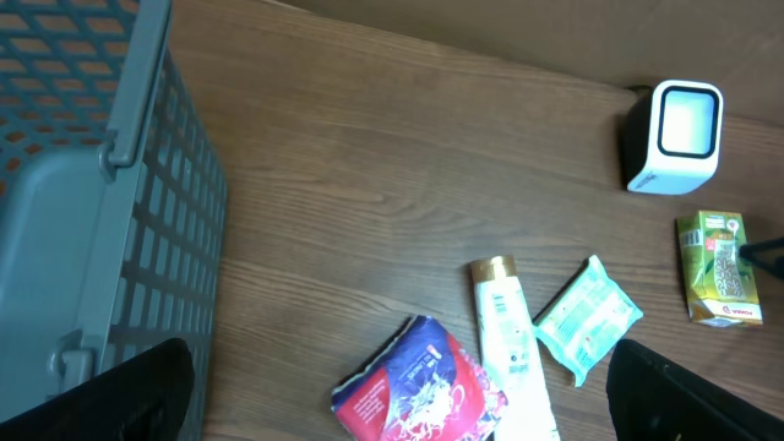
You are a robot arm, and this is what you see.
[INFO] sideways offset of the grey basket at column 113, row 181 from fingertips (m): 0.142 to the left
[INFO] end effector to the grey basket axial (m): 0.118
